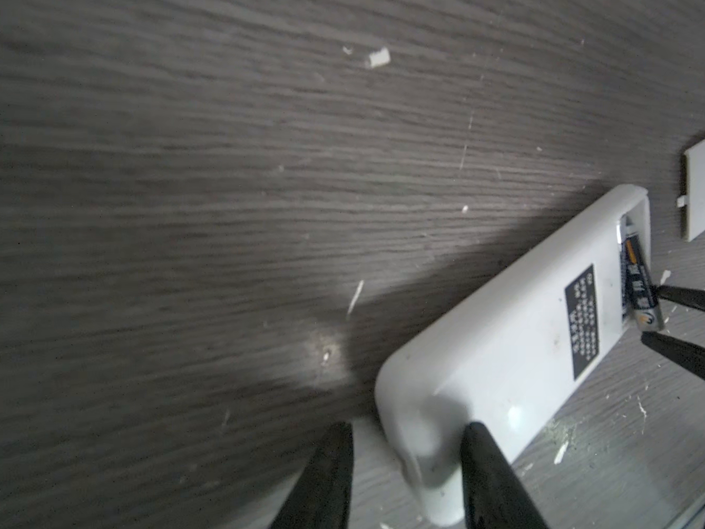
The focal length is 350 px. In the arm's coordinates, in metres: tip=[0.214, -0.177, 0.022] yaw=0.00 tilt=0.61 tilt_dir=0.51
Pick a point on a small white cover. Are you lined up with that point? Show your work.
Small white cover: at (703, 187)
Going straight down, the gripper lands at: (398, 448)
Gap right in the image ≈ 0.193 m
Gap up in the image ≈ 0.061 m
Image right, in the arm's axes = (cos(yaw), sin(yaw)) = (cos(0.00), sin(0.00)) = (1.000, 0.000)
Image up, in the arm's axes = (-sin(yaw), cos(yaw)) = (0.000, 1.000)
Move = gap right * image right + gap up * image up = 0.193 * (1.000, 0.000) + 0.061 * (0.000, 1.000) = (0.193, 0.061) m
New position = tip + move = (0.214, -0.177) + (0.193, 0.061) = (0.407, -0.116) m
Distance to move = sqrt(0.193^2 + 0.061^2) = 0.202 m
Lined up (within 0.02 m)? 0.202 >= 0.02, so no
